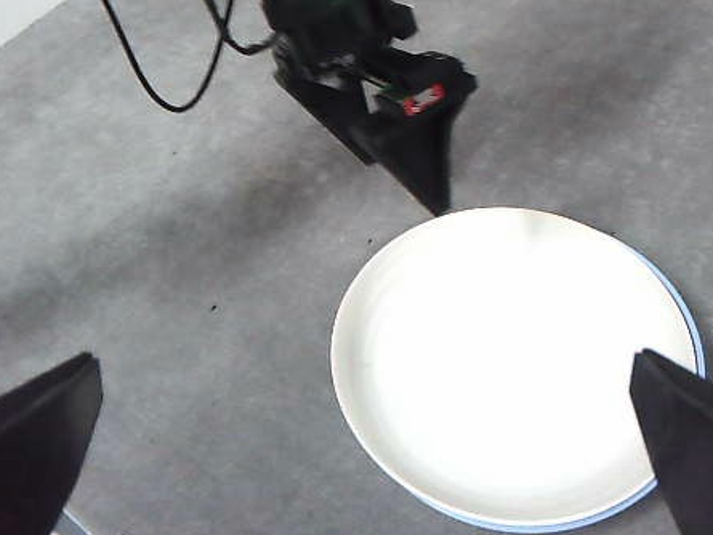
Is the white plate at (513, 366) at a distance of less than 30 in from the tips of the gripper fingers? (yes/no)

Yes

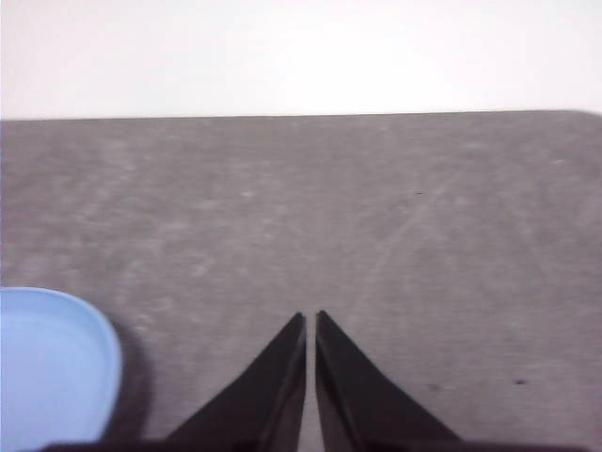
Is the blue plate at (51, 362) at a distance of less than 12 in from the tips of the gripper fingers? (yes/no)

Yes

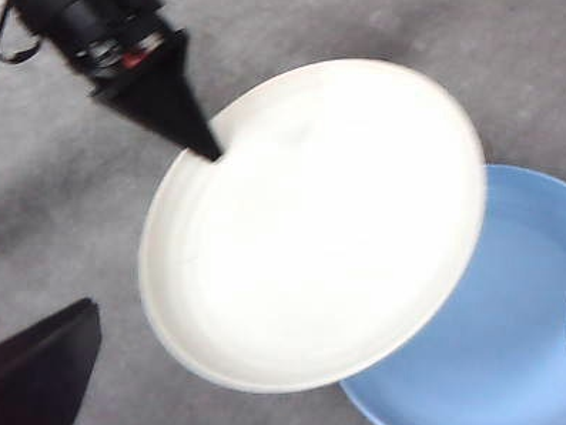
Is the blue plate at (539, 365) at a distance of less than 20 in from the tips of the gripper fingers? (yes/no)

Yes

